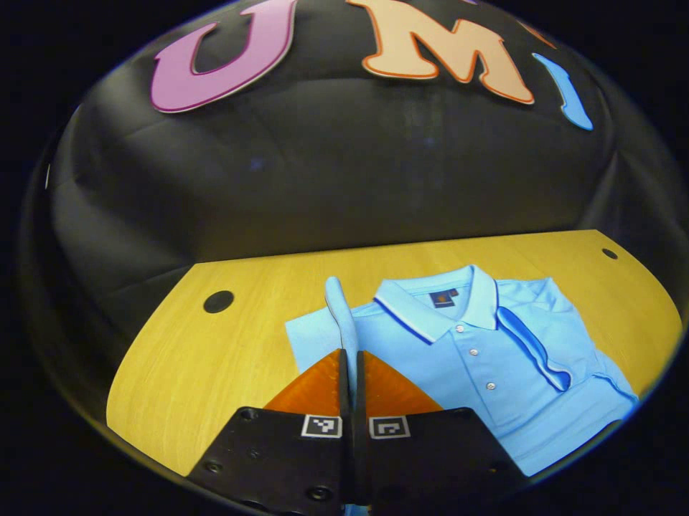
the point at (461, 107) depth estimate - 9 inches
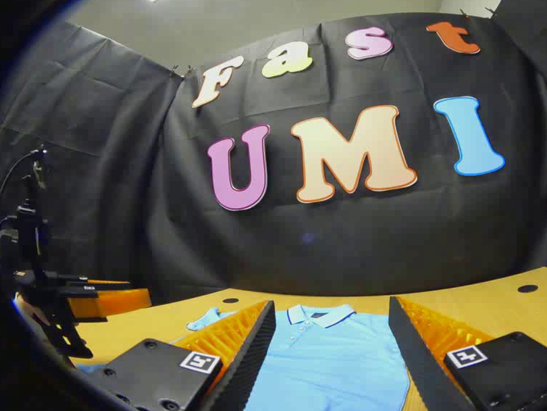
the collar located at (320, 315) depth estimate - 20 inches
